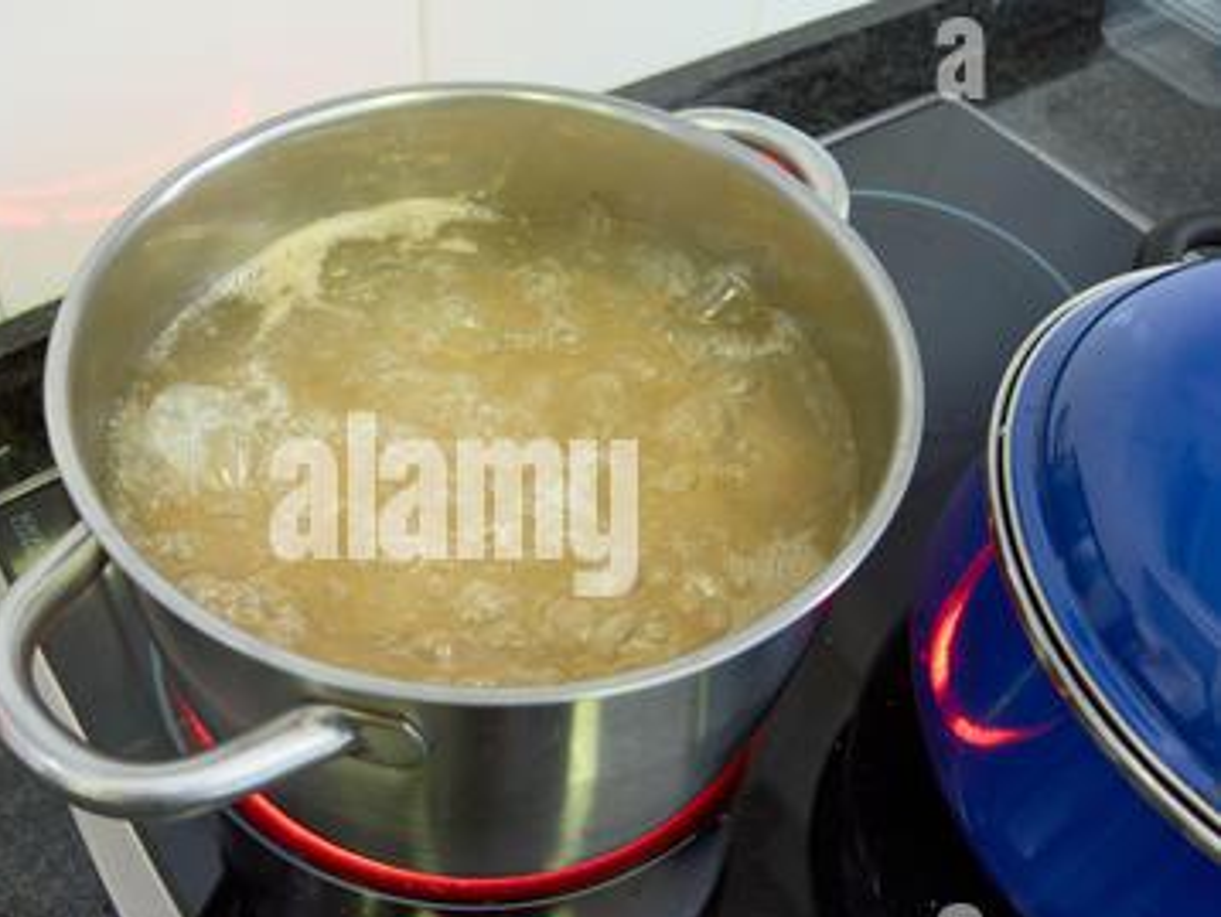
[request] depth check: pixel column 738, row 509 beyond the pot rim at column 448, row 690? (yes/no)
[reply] yes
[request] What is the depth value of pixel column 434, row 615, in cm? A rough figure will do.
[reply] Maybe 66 centimetres.
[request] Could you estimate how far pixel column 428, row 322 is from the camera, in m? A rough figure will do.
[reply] It's roughly 0.76 metres from the lens.
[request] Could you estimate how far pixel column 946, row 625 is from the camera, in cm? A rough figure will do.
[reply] 67 centimetres or so.
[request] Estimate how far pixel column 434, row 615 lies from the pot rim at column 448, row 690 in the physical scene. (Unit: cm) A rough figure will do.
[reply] Just about 11 centimetres.
